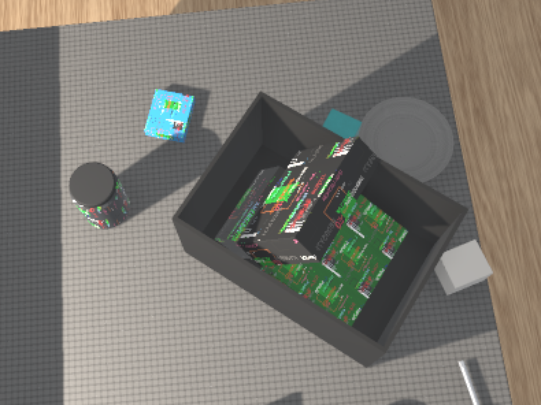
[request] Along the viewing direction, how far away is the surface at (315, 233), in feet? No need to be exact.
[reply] roughly 4 feet
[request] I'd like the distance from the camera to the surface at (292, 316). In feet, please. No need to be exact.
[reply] roughly 4 feet
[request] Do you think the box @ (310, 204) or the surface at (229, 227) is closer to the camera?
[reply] the box @ (310, 204)
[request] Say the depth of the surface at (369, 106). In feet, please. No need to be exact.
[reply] roughly 5 feet
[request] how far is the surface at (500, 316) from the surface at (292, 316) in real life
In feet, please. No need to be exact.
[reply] roughly 4 feet
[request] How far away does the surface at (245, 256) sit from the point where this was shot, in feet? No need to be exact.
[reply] roughly 5 feet
